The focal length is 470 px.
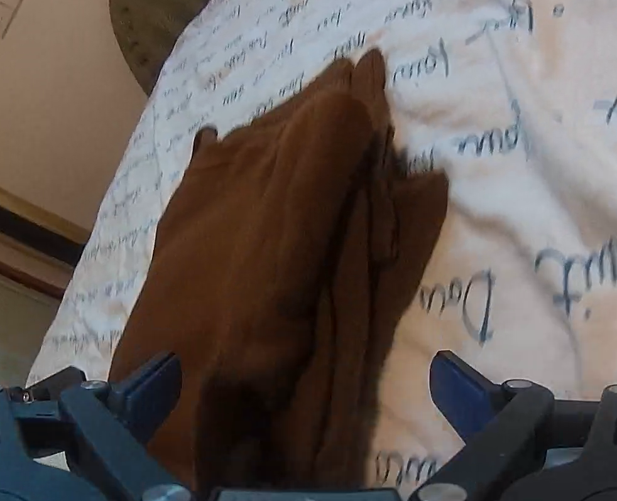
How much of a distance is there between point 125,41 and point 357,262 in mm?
1178

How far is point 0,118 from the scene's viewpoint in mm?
1077

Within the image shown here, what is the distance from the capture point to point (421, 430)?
0.148m

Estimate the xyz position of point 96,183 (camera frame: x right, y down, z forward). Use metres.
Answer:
(-0.613, -0.193, 1.254)

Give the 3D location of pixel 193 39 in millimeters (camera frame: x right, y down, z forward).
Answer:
(-192, -352, 712)

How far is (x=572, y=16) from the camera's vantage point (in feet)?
0.497

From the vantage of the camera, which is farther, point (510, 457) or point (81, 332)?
point (81, 332)

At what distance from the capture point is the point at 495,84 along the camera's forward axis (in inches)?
7.01

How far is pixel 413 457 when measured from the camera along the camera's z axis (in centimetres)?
14.6

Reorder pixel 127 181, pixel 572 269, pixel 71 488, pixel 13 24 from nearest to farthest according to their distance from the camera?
pixel 71 488 → pixel 572 269 → pixel 127 181 → pixel 13 24

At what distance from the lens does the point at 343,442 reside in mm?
140

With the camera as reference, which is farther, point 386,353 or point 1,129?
point 1,129

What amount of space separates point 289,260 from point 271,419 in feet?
0.177

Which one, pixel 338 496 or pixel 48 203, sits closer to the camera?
pixel 338 496

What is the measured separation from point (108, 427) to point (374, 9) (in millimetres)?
320

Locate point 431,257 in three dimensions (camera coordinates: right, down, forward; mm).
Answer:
(47, 3, 173)

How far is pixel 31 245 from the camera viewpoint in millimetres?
1095

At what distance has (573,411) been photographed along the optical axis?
0.261 ft

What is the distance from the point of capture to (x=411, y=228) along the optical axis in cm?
17.9

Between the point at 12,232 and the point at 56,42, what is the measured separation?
1.713 ft

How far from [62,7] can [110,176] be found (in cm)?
51.0

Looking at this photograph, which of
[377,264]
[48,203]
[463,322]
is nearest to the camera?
[463,322]

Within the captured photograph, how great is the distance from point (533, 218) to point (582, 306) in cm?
3.6
